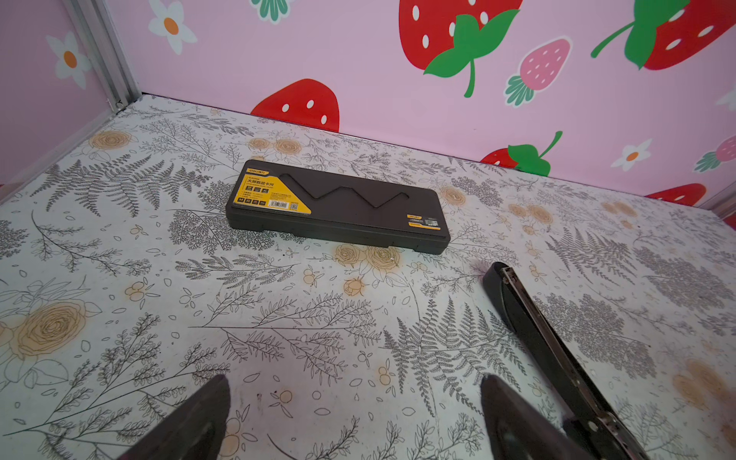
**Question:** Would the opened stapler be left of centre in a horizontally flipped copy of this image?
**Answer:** yes

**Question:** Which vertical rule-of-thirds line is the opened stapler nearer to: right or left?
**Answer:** right

